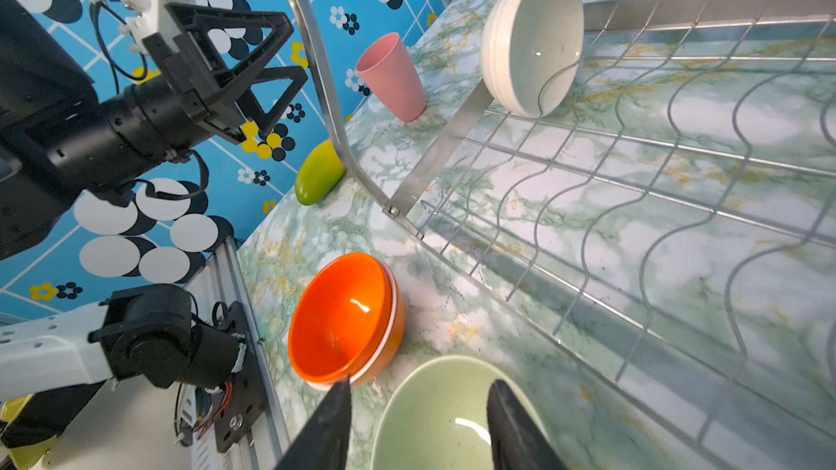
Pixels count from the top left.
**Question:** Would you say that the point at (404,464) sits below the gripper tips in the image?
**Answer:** Yes.

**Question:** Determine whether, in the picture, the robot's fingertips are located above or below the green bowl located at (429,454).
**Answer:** Above.

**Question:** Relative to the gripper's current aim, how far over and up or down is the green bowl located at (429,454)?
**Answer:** 0.013 m to the right / 0.151 m down.

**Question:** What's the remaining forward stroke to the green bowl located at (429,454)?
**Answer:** Roughly 0.067 m.

